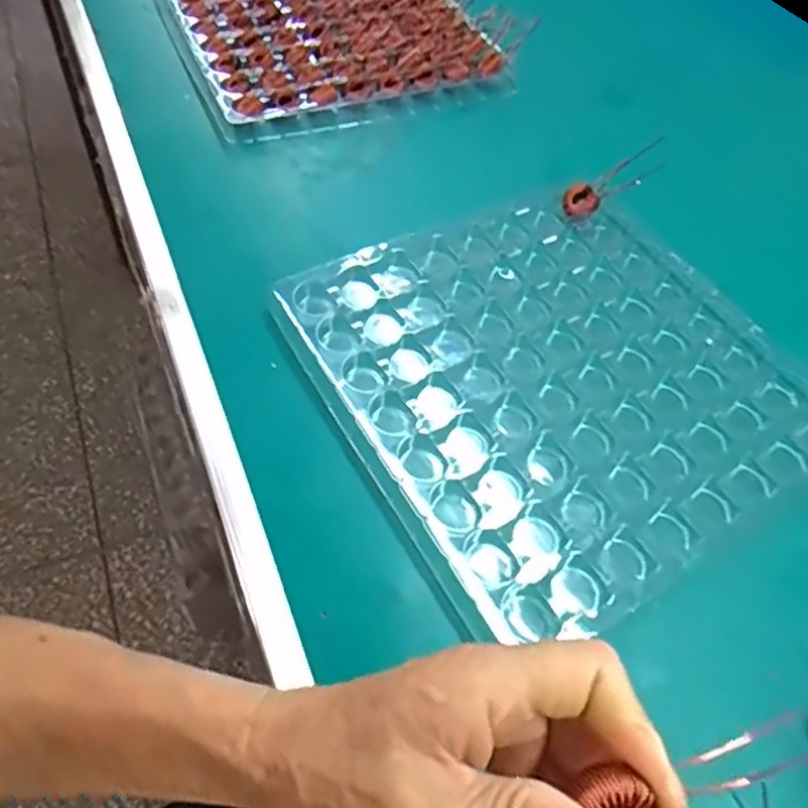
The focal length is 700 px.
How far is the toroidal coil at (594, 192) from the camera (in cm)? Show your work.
Endpoints: (562, 195), (662, 139)
True size ≈ 9.0 cm
Size in pixels = sqrt((662 - 562)^2 + (195 - 139)^2) = 115 px
Depth = focal length * true size / size in pixels = 700 * 9.0 / 115 = 54.8 cm
